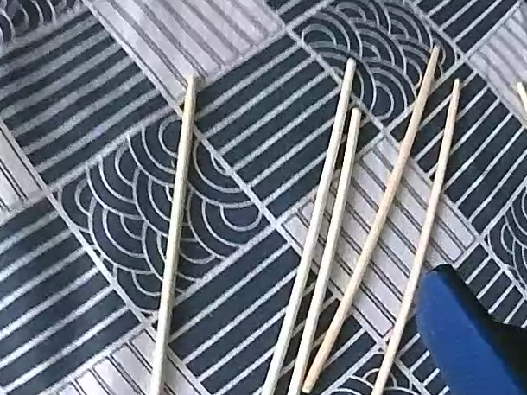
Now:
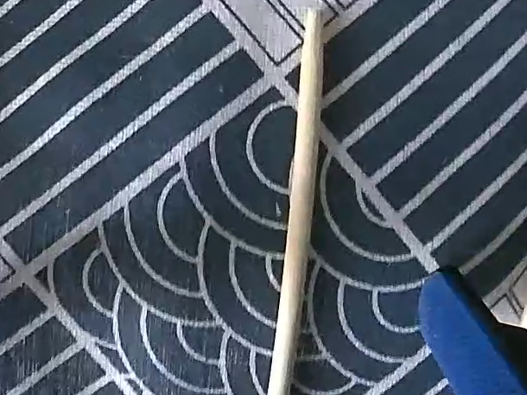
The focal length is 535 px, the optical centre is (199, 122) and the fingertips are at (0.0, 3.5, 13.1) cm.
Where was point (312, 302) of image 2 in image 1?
[189, 209]
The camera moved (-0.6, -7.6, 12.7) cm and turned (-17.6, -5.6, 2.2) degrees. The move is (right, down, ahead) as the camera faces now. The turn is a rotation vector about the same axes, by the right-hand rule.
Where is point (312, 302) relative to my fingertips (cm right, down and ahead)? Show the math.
Same point in image 1: (189, 209)
Lens distortion: large, but it has little effect on this depth
Without the rotation = (189, 209) rotated by (17.6, 5.6, -2.2) degrees = (242, 43)
Parallax in y = 43 - 302 = -259 px
Pixels from centre = 43 - 122 = -79 px
Depth = (focal length * move down - pixels from centre * move ahead) / parallax = (535 * (-7.6) - (-79) * 12.7) / (-259) = (-4066 - (-1003.3)) / (-259) = -3062.7 / (-259) = 11.8 cm
Right of the camera: about 2.7 cm
Down from the camera: about 4.2 cm
From the fingertips = (right, down, depth) - fingertips = (2.7, 4.2, 11.8) - (0.0, 3.5, 13.1) = (2.7, 0.7, -1.3) cm
Between the fingers? maybe
